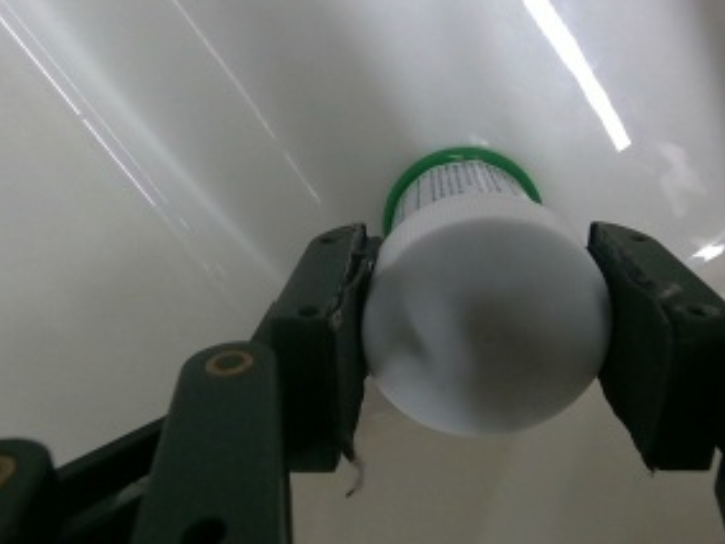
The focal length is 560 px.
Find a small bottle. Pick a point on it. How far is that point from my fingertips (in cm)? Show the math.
Where the fingertips would meet: pixel (477, 270), depth ≈ 11.2 cm
Small bottle: pixel (489, 306), depth ≈ 8.2 cm
Ahead = object depth − fingertip depth = 8.2 − 11.2 = -3.0 cm
Right of the fingertips ≈ -0.1 cm
Down from the fingertips ≈ 0.3 cm
Straight-line distance = √(ahead² + right² + down²) = √((-3.0)² + (-0.1)² + 0.3²) = 3.0 cm
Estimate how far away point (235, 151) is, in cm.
13.2
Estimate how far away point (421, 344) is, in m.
0.083
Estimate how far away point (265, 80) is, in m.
0.127
